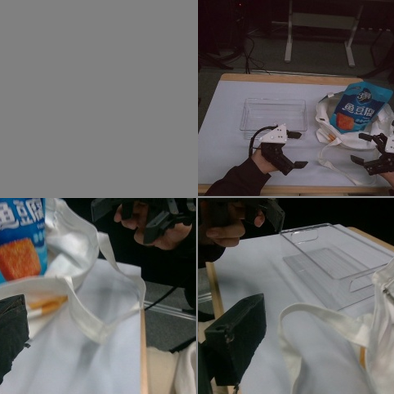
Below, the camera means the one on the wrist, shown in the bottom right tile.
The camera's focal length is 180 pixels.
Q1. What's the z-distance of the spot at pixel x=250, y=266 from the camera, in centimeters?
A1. 48.8 cm.

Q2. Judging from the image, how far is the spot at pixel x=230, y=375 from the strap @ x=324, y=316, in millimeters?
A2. 140 mm.

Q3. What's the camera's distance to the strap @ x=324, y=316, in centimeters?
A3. 19.7 cm.

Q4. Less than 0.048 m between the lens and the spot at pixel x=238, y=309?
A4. No.

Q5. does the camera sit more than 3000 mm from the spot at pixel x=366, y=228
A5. No.

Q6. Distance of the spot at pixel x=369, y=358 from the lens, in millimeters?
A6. 170 mm.

